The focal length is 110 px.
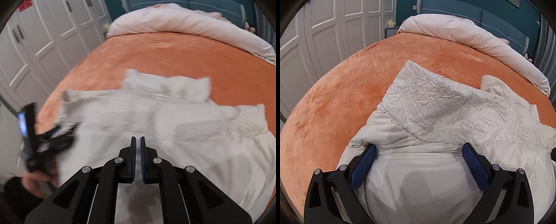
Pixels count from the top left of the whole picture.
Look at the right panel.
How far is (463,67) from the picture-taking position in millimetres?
327

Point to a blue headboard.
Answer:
[495, 17]

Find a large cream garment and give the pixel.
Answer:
(435, 110)

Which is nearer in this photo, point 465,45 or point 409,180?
point 409,180

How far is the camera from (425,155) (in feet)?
0.373

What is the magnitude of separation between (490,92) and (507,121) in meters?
0.078

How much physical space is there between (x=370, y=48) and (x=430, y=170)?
51.1cm

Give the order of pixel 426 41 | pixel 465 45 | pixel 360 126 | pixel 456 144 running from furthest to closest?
pixel 465 45, pixel 426 41, pixel 360 126, pixel 456 144

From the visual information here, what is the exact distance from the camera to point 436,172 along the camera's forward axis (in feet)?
0.326

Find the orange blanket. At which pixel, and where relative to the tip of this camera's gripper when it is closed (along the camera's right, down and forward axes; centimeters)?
(357, 82), offset (-14.3, -11.4, 8.3)

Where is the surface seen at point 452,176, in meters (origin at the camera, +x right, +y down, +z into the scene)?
(0.035, 0.063, 0.095)

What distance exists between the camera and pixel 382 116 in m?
0.125

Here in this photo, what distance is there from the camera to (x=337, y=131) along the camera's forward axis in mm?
135

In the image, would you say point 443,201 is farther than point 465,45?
No

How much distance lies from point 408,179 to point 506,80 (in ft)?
1.753

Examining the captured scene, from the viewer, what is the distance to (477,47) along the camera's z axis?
22.80 inches

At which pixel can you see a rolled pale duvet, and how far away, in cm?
[460, 35], 56.6 cm

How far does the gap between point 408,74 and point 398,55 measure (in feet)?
0.853

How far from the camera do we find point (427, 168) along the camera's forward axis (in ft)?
0.339

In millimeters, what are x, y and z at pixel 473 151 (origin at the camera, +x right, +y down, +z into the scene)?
(53, 34, 89)

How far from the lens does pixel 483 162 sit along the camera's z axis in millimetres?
71

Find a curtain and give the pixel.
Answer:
[545, 51]
